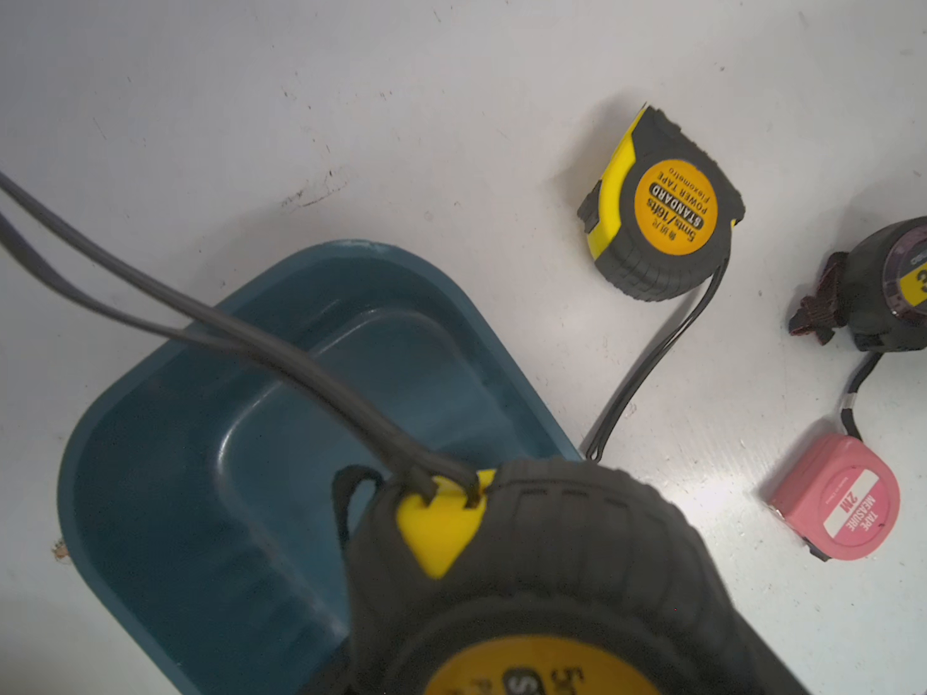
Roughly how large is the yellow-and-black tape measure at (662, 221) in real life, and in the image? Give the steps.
True span ≈ 6.9 cm
Opposite edges: (605, 170), (716, 268)
Span in the image = √((716 - 605)² + (268 - 170)²) = 148 px
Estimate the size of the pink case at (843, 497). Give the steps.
True span ≈ 5.8 cm
Opposite edges: (807, 540), (878, 457)
Span in the image = √((878 - 807)² + (540 - 457)²) = 109 px
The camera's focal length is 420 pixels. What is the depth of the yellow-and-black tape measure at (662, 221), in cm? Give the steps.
Distance from the camera = focal length × true span / span in the image = 420 × 6.9 / 148 = 19.6 cm
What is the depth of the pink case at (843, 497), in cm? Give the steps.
Distance from the camera = focal length × true span / span in the image = 420 × 5.8 / 109 = 22.3 cm
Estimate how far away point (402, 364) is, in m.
0.220
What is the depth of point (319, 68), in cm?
21.8
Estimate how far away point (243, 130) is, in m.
0.216
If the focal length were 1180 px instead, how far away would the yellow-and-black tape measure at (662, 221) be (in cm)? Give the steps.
Distance from the camera = focal length × true span / span in the image = 1180 × 6.9 / 148 = 55.0 cm
